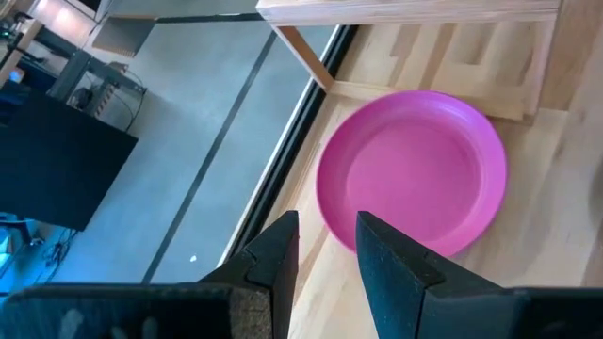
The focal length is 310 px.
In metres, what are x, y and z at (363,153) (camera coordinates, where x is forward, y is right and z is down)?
(0.375, 0.073, -0.022)

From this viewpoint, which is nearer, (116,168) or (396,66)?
(396,66)

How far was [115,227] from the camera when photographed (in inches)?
87.63

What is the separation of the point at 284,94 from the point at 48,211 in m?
1.922

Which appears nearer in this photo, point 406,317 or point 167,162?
point 406,317

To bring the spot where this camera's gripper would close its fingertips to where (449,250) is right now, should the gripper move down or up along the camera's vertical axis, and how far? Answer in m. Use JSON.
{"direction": "down", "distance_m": 0.052}

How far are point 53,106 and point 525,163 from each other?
2638 millimetres

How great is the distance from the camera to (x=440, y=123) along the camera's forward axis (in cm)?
33.5

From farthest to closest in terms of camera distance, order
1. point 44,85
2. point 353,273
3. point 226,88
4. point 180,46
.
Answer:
point 180,46, point 44,85, point 226,88, point 353,273

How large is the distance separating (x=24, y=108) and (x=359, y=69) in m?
2.426

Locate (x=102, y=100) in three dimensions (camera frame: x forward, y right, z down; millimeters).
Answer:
(2788, -1859, -665)

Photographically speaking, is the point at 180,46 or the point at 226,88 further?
the point at 180,46

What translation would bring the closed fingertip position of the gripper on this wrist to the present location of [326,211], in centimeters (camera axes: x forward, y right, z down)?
(24.3, 1.6, 2.6)

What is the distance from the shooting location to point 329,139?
0.378 meters

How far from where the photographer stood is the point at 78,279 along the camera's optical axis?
2223 mm

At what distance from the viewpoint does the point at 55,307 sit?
0.035m

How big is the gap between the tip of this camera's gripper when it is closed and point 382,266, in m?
0.032

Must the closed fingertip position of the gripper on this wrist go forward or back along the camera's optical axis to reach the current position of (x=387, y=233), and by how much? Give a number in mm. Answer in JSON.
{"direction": "back", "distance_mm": 23}

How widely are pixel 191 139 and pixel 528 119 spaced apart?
209.4 cm

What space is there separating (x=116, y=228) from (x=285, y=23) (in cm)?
239.7

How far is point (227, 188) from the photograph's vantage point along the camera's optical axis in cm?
176.8

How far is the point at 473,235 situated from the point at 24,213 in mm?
2764

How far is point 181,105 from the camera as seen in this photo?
7.763 ft

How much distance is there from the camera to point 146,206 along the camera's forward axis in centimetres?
212.2

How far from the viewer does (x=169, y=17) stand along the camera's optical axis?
3.113 meters

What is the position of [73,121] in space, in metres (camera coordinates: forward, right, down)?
(2.152, -1.645, -0.359)

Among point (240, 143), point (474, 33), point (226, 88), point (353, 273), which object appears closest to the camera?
point (353, 273)
